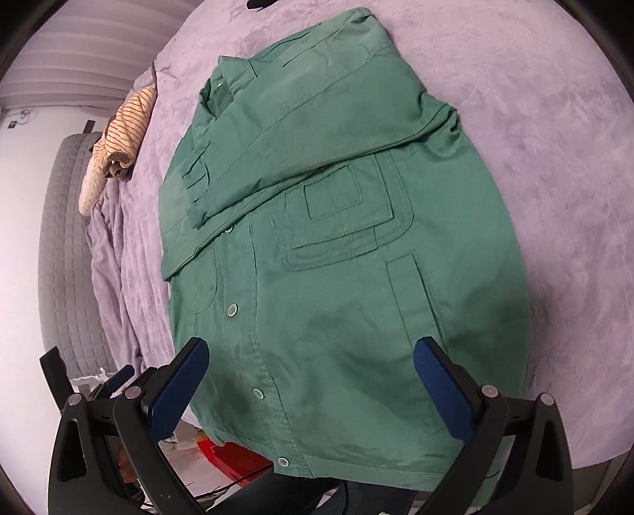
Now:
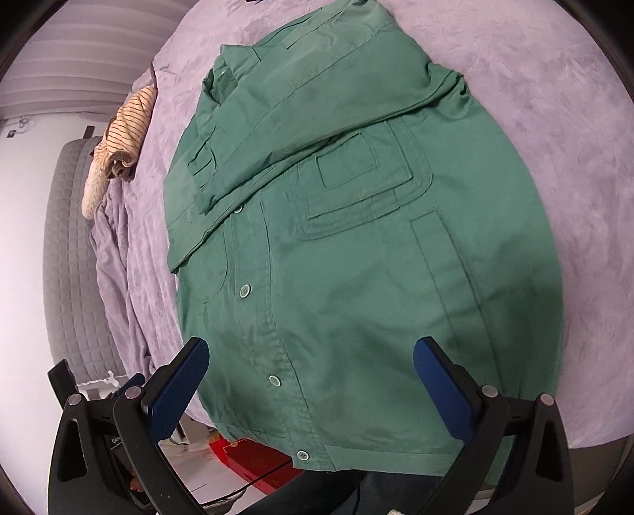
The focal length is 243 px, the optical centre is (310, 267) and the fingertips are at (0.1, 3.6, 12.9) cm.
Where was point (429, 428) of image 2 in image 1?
[396, 448]
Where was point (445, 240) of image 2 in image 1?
[417, 284]
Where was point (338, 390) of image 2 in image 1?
[314, 407]
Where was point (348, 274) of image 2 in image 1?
[326, 307]
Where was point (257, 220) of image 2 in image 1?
[246, 243]
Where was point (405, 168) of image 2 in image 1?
[388, 207]
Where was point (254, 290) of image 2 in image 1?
[241, 311]
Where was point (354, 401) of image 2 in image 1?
[328, 418]
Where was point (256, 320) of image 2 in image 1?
[242, 339]
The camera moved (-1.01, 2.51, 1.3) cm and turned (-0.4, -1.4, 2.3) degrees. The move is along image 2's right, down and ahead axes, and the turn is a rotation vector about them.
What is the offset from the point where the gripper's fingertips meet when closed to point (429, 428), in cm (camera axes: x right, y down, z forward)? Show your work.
Match in image 1: (396, 448)
Lens distortion: too large to triangulate
Estimated depth ≈ 14.3 cm
Right of the camera ≈ 9.4 cm
Down from the camera ≈ 12.7 cm
Offset = (right, down, depth) − fingertips = (9.4, 12.7, 14.3) − (0.1, 3.6, 12.9) = (9.3, 9.1, 1.4) cm
Between the fingers? no
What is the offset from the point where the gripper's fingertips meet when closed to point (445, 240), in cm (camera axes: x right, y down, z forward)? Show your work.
Match in image 1: (417, 284)
Lens distortion: too large to triangulate
Estimated depth ≈ 14.2 cm
Right of the camera ≈ 8.9 cm
Down from the camera ≈ -1.8 cm
Offset = (right, down, depth) − fingertips = (8.9, -1.8, 14.2) − (0.1, 3.6, 12.9) = (8.8, -5.4, 1.3) cm
Between the fingers? no
